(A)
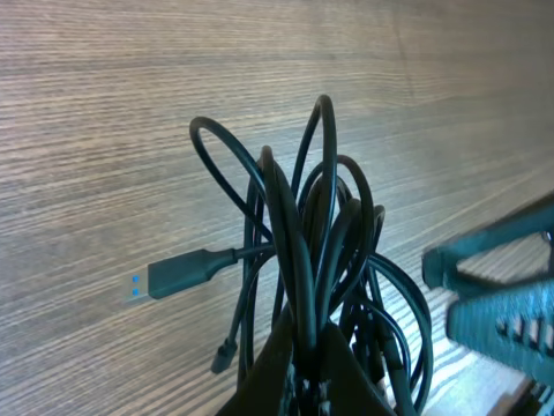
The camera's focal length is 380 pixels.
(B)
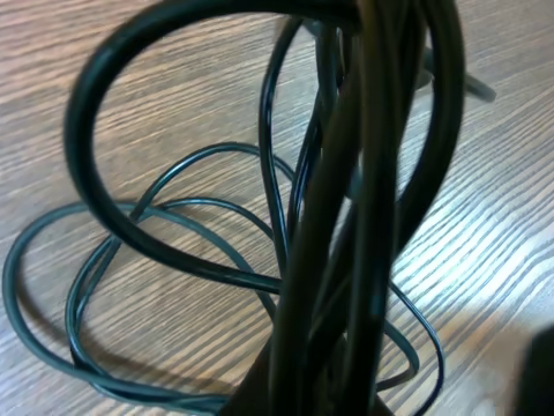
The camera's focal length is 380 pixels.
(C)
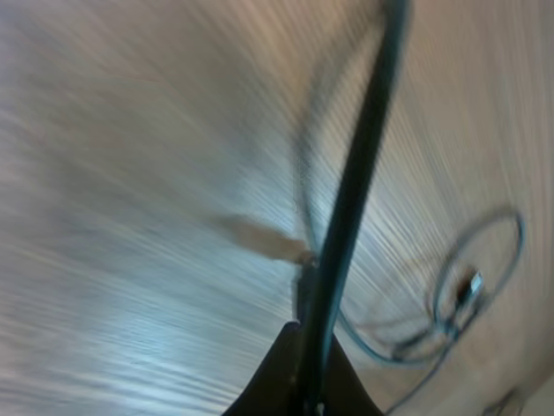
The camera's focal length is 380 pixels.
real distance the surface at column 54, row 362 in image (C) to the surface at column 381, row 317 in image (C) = 0.20 m
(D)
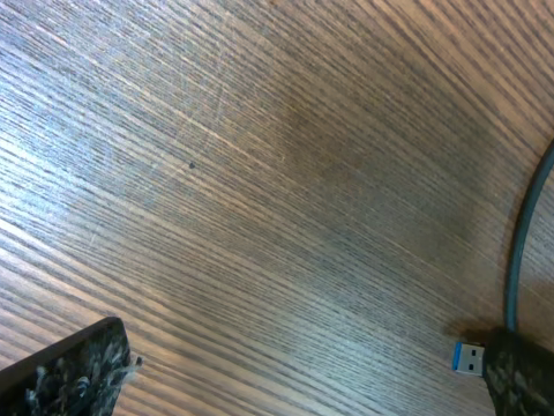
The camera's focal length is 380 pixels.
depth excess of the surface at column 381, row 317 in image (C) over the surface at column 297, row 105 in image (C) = 0.12 m
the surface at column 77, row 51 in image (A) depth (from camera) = 0.22 m
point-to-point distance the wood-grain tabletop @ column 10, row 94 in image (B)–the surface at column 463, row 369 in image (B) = 0.31 m
